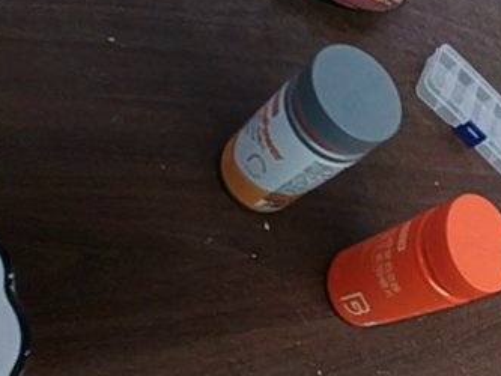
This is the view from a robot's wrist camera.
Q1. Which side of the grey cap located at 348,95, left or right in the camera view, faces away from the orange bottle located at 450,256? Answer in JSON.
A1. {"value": "left"}

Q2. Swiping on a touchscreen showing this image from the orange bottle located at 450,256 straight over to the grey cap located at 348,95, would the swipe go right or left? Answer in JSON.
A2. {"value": "left"}

